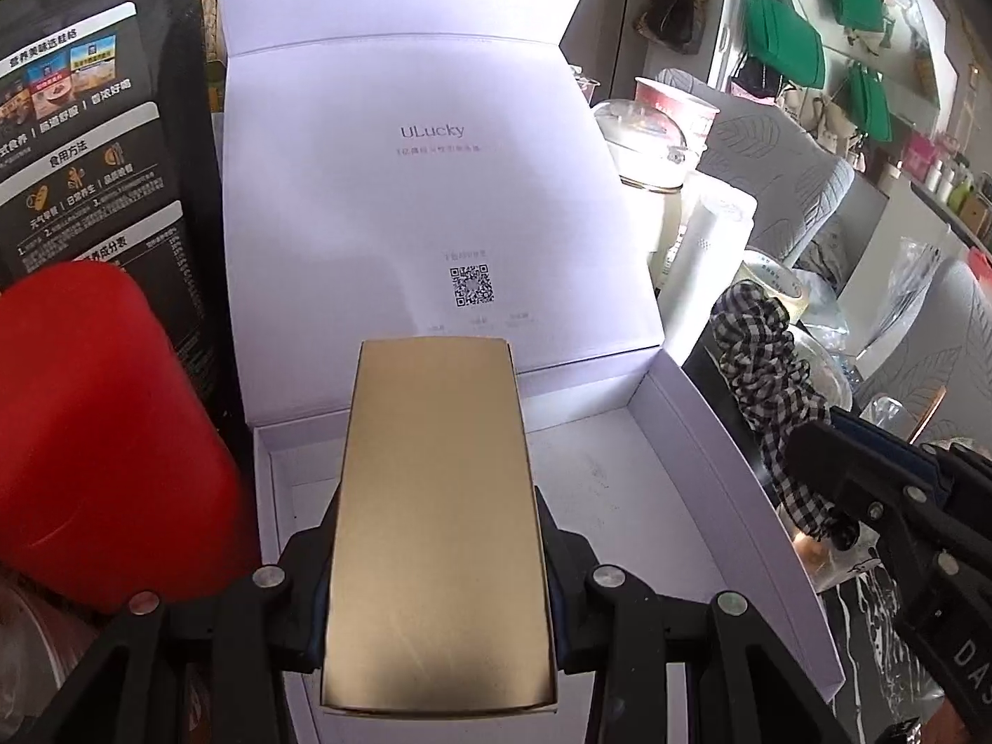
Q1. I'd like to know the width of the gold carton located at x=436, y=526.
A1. ~4.3 cm

